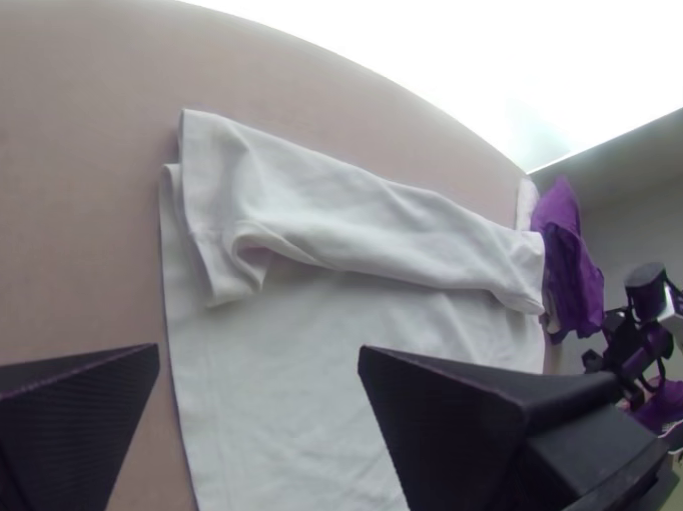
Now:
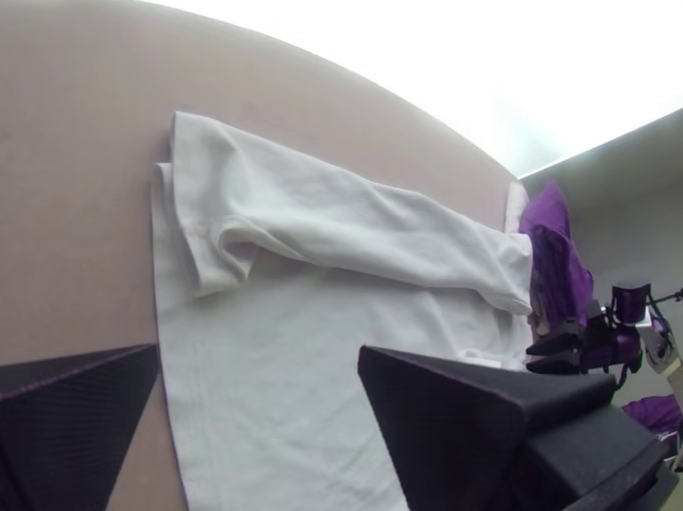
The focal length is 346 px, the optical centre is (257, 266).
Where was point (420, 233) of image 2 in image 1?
[435, 233]
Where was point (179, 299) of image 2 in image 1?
[191, 308]
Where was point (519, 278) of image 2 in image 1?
[531, 277]
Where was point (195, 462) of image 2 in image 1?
[208, 476]
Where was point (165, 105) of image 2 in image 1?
[172, 103]
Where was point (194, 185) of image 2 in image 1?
[205, 187]
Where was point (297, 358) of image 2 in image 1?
[313, 366]
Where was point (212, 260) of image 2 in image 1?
[225, 267]
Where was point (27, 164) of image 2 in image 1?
[27, 167]
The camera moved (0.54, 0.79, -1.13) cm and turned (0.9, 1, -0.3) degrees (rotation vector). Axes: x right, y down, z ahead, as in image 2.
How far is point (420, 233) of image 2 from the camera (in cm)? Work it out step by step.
In image 1: (435, 233)
Lens distortion: too large to triangulate
Estimated depth ≈ 34.8 cm
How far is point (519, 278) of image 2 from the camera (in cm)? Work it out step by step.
In image 1: (531, 277)
Lens distortion: too large to triangulate
Estimated depth ≈ 42.9 cm
